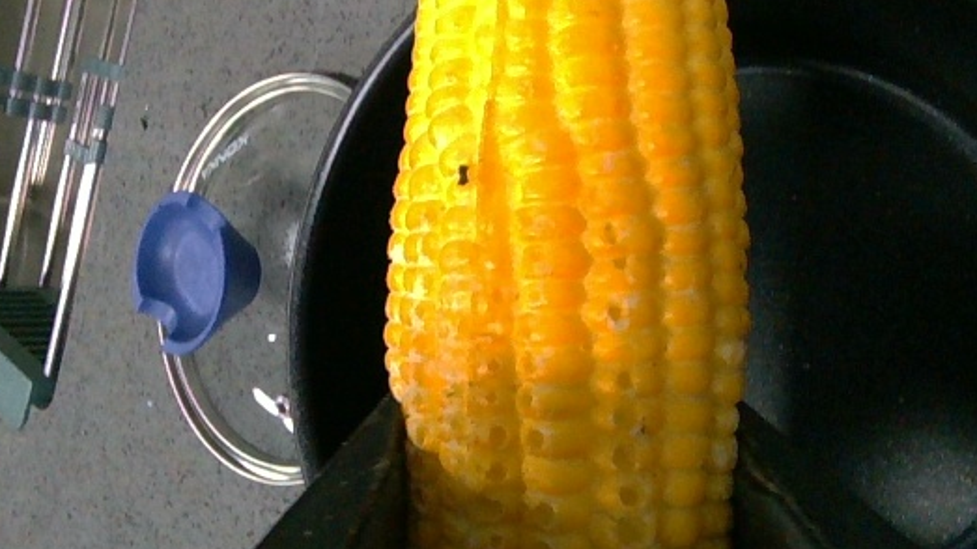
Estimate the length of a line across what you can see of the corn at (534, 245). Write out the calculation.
Physical span ≈ 4.3 cm
Edge pixels: (391, 245), (746, 245)
Span in the image = 746 - 391 = 355 px
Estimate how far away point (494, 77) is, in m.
0.088
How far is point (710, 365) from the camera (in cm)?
8.1
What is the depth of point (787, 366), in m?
0.190
